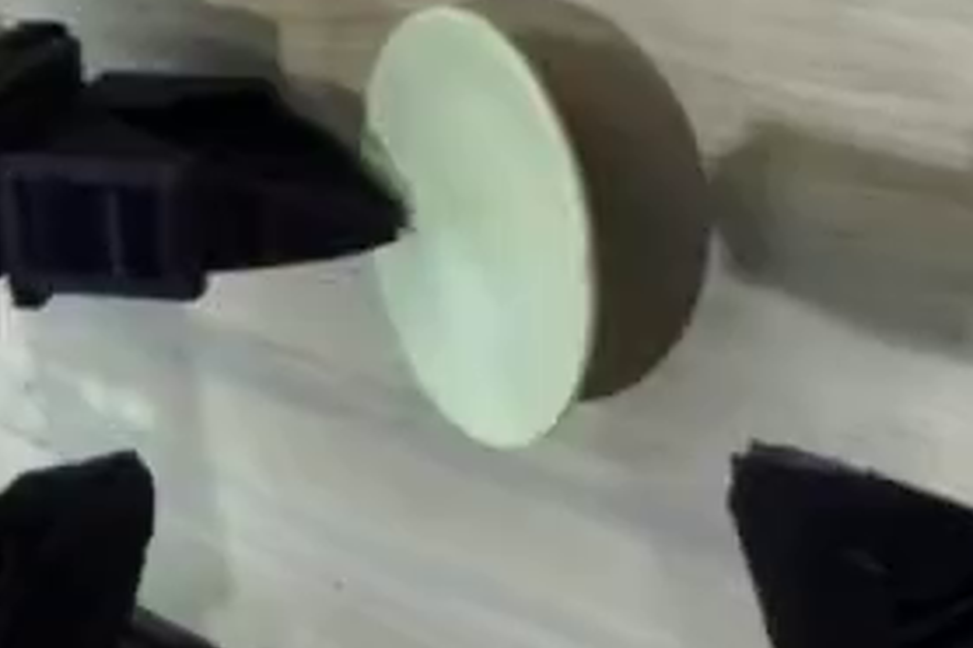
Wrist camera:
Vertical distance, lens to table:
282 millimetres
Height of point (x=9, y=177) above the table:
98 millimetres
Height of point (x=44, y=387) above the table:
0 millimetres
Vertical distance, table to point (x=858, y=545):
170 millimetres
